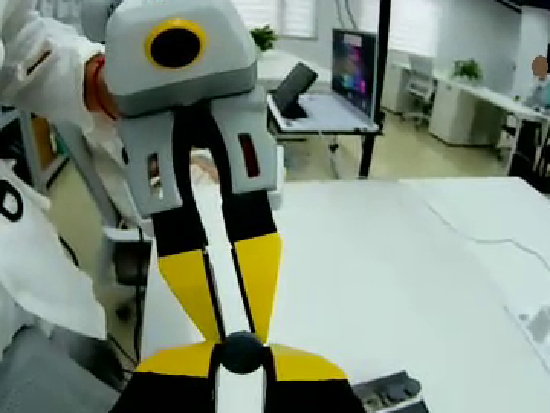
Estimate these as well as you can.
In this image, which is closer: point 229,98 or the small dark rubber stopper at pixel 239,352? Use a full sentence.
Of point 229,98 and the small dark rubber stopper at pixel 239,352, the camera is closer to the small dark rubber stopper at pixel 239,352.

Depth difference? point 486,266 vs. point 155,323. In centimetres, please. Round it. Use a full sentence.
Point 486,266 sits deeper in the scene than point 155,323, by 16 cm.

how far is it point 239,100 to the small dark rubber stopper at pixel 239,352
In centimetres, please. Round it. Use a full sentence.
Measured in 3D, the distance from point 239,100 to the small dark rubber stopper at pixel 239,352 is 12 cm.

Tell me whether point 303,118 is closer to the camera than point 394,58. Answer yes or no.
yes

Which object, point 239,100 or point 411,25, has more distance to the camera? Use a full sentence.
In terms of distance to the camera, between point 239,100 and point 411,25 the larger belongs to point 411,25.

